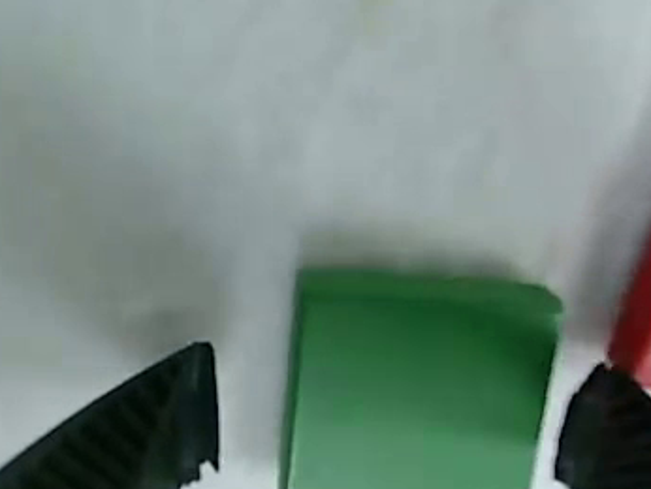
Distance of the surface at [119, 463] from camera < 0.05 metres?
no
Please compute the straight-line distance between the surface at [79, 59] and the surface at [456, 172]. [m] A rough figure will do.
0.05 metres
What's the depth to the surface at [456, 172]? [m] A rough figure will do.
0.12 metres
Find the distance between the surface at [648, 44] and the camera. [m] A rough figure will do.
0.11 metres
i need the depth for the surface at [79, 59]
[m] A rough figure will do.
0.11 metres
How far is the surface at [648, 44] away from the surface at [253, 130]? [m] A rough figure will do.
0.05 metres
